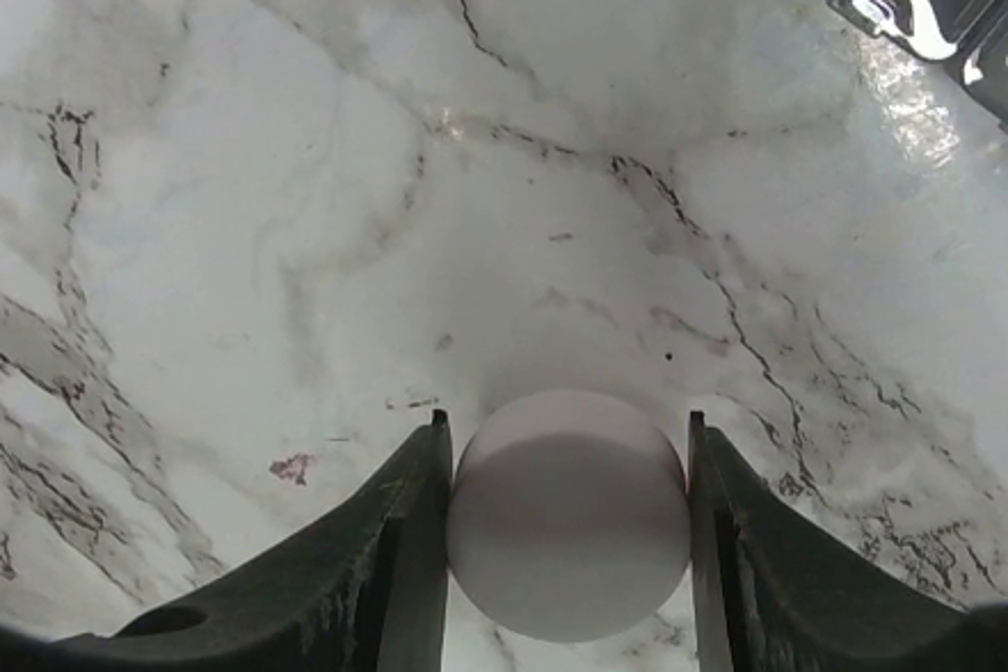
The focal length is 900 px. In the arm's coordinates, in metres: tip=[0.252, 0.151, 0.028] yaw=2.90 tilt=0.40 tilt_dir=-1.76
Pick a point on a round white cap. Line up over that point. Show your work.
Round white cap: pixel (565, 510)
Spot straight below the gripper: (575, 445)
Offset right in the image ≈ -0.001 m
Offset up in the image ≈ -0.001 m
Image right, in the arm's axes = (cos(yaw), sin(yaw)) = (cos(2.90), sin(2.90)) = (-0.971, 0.239)
Image up, in the arm's axes = (-sin(yaw), cos(yaw)) = (-0.239, -0.971)
Move = offset right × image right + offset up × image up = -0.001 × (-0.971, 0.239) + (-0.001) × (-0.239, -0.971) = (0.001, 0.001) m
Target = tip + move = (0.252, 0.151) + (0.001, 0.001) = (0.253, 0.152) m
Length of the move = √(0.001² + 0.001²) = 0.001 m
Lined up already (within 0.02 m)? 0.001 < 0.02, so yes
